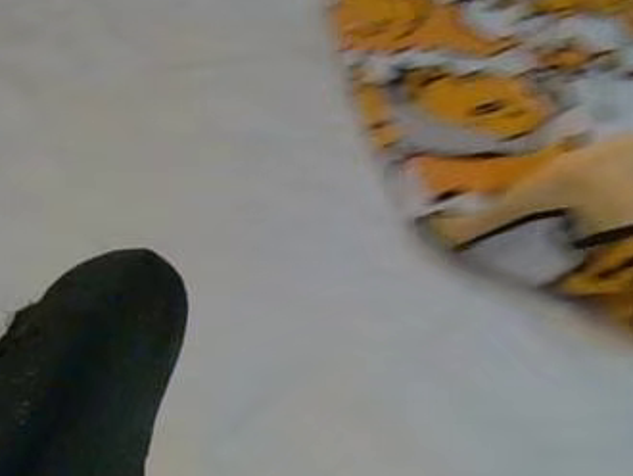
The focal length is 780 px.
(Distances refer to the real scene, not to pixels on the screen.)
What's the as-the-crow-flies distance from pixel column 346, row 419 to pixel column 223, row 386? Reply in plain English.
Measured point to point, pixel column 346, row 419 and pixel column 223, row 386 are 6.4 centimetres apart.

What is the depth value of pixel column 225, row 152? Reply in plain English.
Judging by eye, pixel column 225, row 152 is 57.3 centimetres from the camera.

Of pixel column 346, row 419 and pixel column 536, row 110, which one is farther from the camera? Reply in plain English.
Ranking pixel column 536, row 110 and pixel column 346, row 419 by depth, the farther comes out as pixel column 536, row 110.

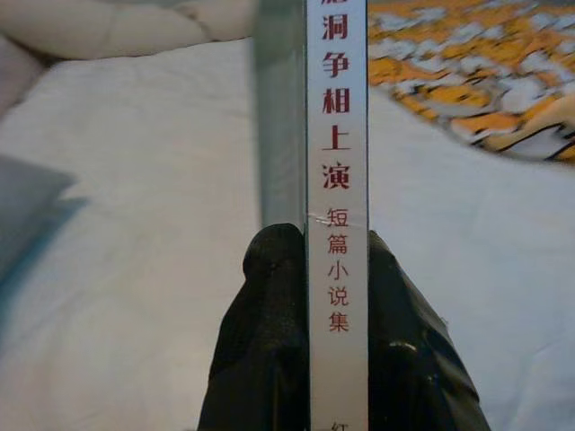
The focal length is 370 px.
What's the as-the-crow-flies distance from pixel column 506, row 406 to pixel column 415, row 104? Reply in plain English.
Measured point to point, pixel column 506, row 406 and pixel column 415, row 104 are 50.5 centimetres apart.

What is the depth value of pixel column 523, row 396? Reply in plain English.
Judging by eye, pixel column 523, row 396 is 29.6 centimetres from the camera.

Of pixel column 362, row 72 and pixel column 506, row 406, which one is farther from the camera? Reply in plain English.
Ranking pixel column 506, row 406 and pixel column 362, row 72 by depth, the farther comes out as pixel column 506, row 406.

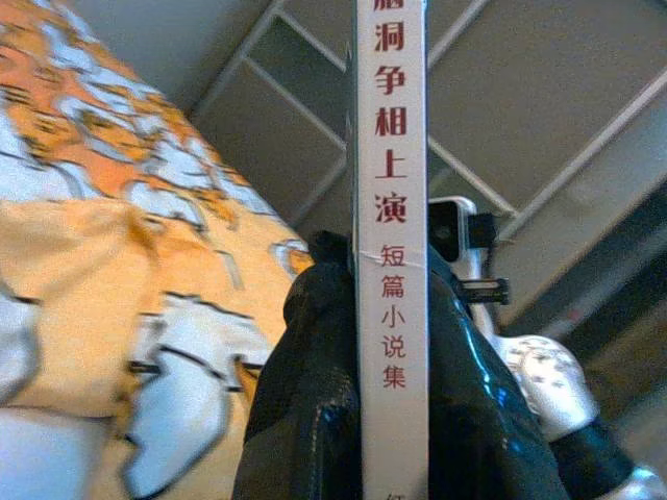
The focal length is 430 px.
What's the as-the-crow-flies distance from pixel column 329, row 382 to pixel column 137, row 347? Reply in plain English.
Measured point to point, pixel column 329, row 382 and pixel column 137, row 347 are 35.7 centimetres apart.

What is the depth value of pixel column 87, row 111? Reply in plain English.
Judging by eye, pixel column 87, row 111 is 70.8 centimetres from the camera.

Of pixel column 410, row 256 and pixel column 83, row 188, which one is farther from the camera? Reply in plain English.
Ranking pixel column 83, row 188 and pixel column 410, row 256 by depth, the farther comes out as pixel column 83, row 188.

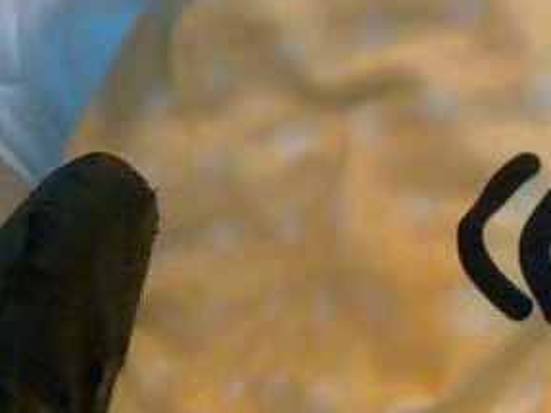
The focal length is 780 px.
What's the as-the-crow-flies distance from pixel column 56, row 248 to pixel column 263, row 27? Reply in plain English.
Measured point to point, pixel column 56, row 248 and pixel column 263, row 27 are 15.6 centimetres apart.

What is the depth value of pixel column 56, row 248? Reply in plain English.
Judging by eye, pixel column 56, row 248 is 7.9 centimetres from the camera.

